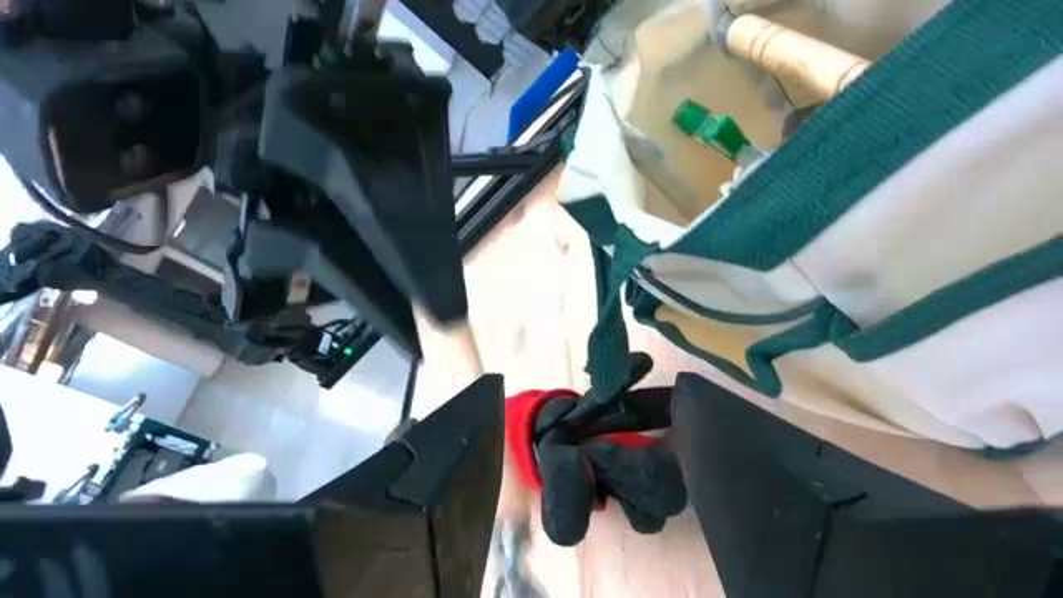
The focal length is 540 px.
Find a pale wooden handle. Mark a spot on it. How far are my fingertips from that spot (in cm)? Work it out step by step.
Where the fingertips would meet: pixel (584, 394), depth ≈ 10.9 cm
Pale wooden handle: pixel (791, 55), depth ≈ 20.4 cm
Forward = object depth − fingertip depth = 20.4 − 10.9 = 9.5 cm
Right of the fingertips ≈ 8.8 cm
Down from the fingertips ≈ -11.2 cm
Total distance = √(forward² + right² + down²) = √(9.5² + 8.8² + (-11.2)²) = 17.1 cm
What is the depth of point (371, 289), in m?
0.180
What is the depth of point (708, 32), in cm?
24.4
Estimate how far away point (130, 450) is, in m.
3.598
